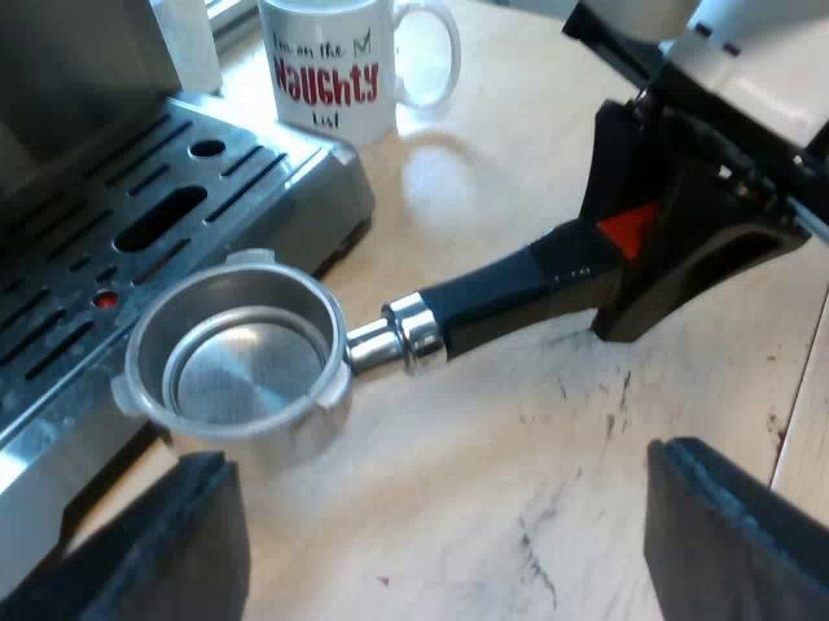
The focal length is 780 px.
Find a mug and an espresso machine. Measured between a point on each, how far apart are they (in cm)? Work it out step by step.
Mug: pixel (330, 65), depth ≈ 47.1 cm
Espresso machine: pixel (156, 207), depth ≈ 38.4 cm
Difference across the image ≈ 12.4 cm
Depth difference = 47.1 - 38.4 = 8.7 cm
Total distance = √(difference across the image² + depth difference²) = √(12.4² + 8.7²) = 15.1 cm
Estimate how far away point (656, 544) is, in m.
0.117
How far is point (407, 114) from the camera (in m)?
0.548
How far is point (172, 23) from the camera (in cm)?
50.8
